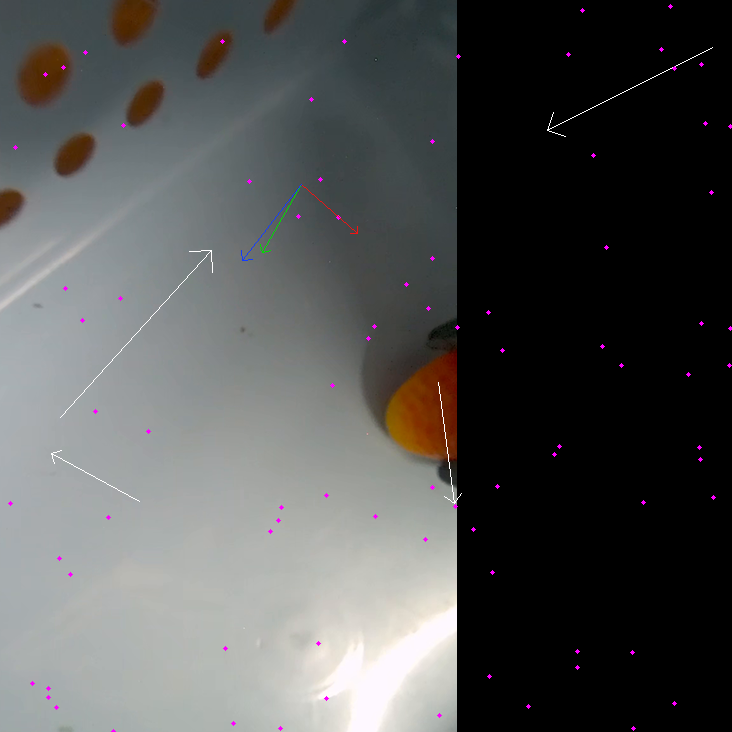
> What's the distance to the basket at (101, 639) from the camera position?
0.081 m
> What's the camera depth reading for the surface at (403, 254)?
0.103 m
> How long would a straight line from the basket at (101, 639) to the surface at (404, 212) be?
0.113 m
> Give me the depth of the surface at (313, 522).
0.091 m
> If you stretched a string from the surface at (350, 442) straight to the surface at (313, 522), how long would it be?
0.019 m
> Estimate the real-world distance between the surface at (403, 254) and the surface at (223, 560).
0.079 m
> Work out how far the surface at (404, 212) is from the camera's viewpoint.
0.105 m
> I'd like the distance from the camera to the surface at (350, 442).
0.095 m
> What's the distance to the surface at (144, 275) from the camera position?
0.096 m
